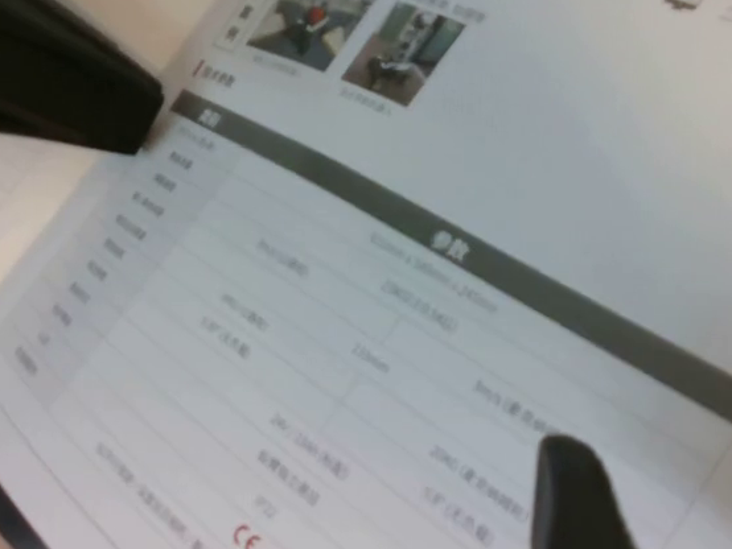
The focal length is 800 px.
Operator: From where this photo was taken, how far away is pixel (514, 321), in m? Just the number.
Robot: 0.180
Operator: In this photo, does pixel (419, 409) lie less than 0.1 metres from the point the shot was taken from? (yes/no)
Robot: no
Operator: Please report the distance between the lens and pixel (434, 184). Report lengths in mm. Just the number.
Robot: 200
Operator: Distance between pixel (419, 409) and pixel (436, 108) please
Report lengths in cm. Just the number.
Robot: 7.9
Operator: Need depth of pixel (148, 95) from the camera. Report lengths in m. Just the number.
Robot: 0.233
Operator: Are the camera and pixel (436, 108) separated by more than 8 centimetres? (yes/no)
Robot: yes
